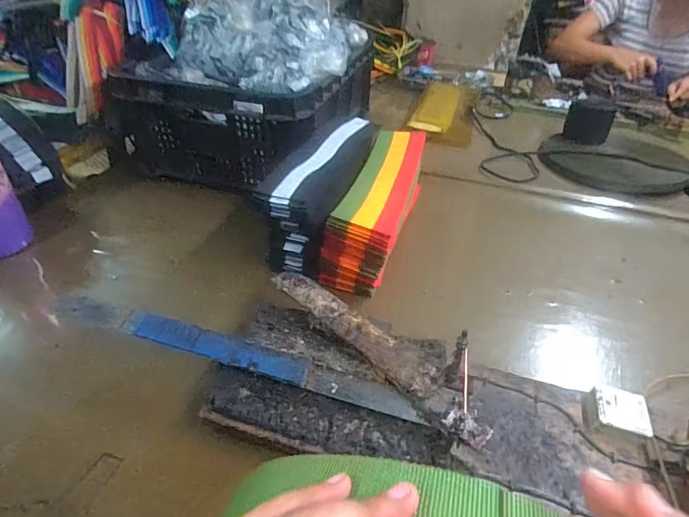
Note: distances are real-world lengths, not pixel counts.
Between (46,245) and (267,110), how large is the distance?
455 mm

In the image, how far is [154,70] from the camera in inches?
29.29

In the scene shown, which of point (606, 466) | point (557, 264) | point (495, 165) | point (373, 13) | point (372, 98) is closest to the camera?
point (606, 466)

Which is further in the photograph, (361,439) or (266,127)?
(266,127)

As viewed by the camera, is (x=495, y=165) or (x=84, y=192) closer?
(x=84, y=192)

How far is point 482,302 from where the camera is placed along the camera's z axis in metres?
0.606

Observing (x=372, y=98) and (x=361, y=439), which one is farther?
(x=372, y=98)

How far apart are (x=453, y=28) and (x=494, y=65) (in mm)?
209

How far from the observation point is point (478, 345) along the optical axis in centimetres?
55.3

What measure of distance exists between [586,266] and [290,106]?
0.533 metres

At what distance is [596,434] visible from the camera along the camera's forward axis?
416 mm

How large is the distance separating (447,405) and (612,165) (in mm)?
745

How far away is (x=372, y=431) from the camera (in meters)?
0.403

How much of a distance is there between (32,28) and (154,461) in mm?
839

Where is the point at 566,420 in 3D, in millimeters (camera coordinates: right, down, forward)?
(223, 162, 428)

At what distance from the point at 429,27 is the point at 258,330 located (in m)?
1.548

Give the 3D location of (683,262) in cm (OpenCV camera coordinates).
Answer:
(55.2, 0.6, 69.3)

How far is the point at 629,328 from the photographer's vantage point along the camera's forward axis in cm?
57.4

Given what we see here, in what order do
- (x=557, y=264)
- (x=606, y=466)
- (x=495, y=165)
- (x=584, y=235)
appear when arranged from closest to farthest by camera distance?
(x=606, y=466)
(x=557, y=264)
(x=584, y=235)
(x=495, y=165)

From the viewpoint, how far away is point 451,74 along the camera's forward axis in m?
1.391

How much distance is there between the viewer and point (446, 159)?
92.1 centimetres

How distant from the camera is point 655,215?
0.805 metres

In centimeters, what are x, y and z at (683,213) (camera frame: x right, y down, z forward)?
(64.6, -8.6, 81.2)
